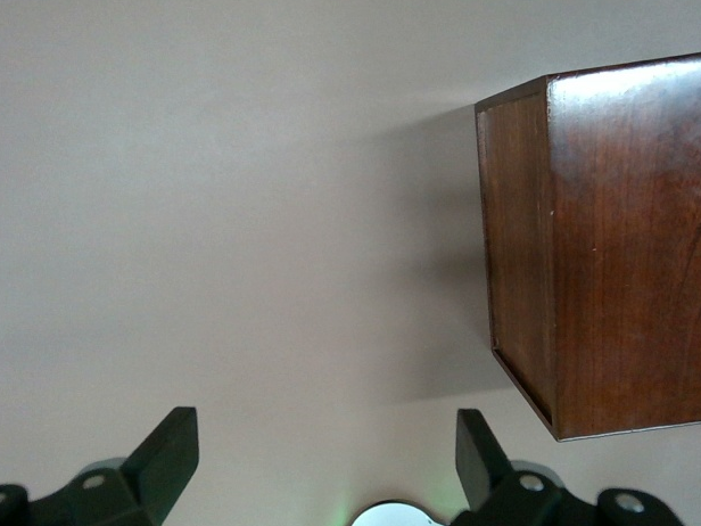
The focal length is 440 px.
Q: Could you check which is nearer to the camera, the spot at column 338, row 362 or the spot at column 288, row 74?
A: the spot at column 288, row 74
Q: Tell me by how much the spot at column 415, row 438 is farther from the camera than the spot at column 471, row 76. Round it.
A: 12 cm
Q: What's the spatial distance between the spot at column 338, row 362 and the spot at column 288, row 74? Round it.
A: 40 cm
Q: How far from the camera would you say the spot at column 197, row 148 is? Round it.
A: 58 cm
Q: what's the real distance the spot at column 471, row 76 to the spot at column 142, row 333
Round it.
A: 57 cm
